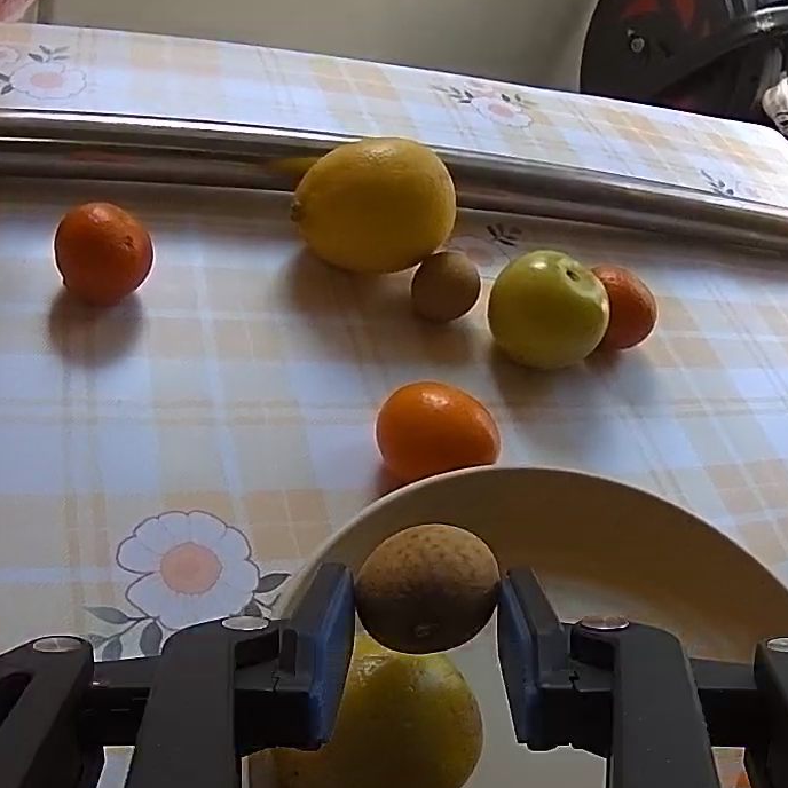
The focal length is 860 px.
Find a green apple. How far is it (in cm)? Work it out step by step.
Pixel: (548, 308)
Endpoints: (493, 284), (600, 337)
Size in the image = sqrt((600 - 493)^2 + (337 - 284)^2) = 119 px
True size: about 4.6 cm
Distance = focal length * true size / size in the image = 860 * 4.6 / 119 = 33.2 cm
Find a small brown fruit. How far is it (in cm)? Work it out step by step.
Pixel: (426, 588)
Endpoints: (427, 525), (427, 653)
Size in the image = 653 - 525 = 128 px
True size: about 2.3 cm
Distance = focal length * true size / size in the image = 860 * 2.3 / 128 = 15.5 cm
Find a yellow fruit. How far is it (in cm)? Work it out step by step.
Pixel: (376, 205)
Endpoints: (292, 205), (455, 205)
Size in the image = 455 - 292 = 163 px
True size: about 6.3 cm
Distance = focal length * true size / size in the image = 860 * 6.3 / 163 = 33.2 cm
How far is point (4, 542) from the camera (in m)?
0.215
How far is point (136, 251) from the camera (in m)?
0.276
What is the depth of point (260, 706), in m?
0.095
